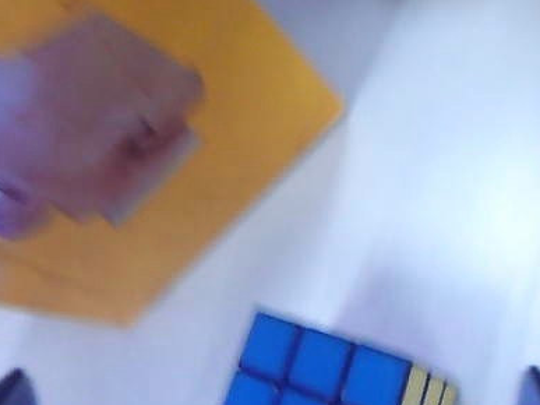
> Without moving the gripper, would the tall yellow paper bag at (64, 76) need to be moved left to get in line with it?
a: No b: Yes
a
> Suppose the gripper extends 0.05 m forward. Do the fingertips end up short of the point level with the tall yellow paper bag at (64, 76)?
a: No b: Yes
b
